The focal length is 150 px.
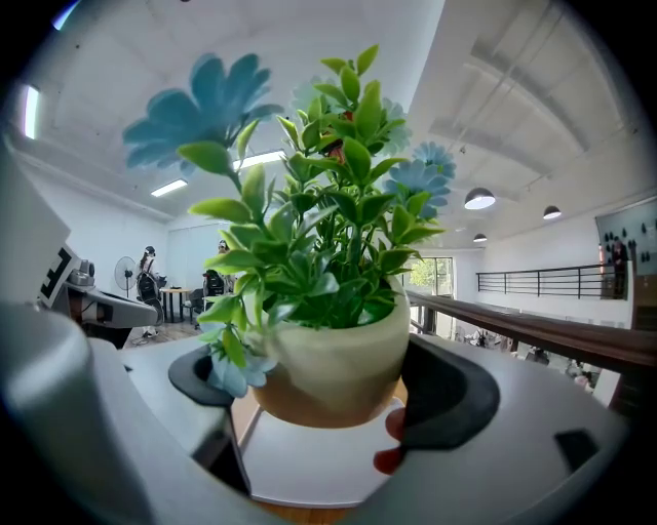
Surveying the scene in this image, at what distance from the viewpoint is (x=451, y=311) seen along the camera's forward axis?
61.9 centimetres

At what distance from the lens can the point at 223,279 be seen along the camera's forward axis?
1817mm

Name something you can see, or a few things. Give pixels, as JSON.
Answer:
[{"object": "grey tray", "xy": [309, 460]}, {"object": "potted flower", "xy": [333, 350]}]
